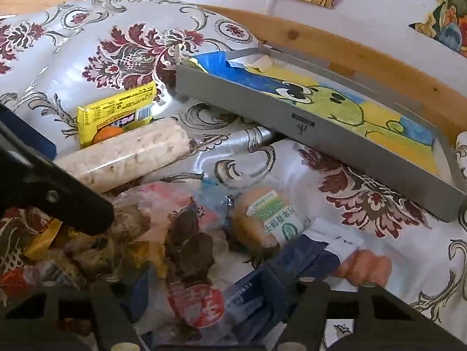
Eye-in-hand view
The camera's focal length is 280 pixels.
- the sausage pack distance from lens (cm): 18.1
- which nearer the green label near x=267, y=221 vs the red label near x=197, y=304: red label
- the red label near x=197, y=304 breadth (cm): 2.7
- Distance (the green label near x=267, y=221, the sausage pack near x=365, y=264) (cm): 8.2
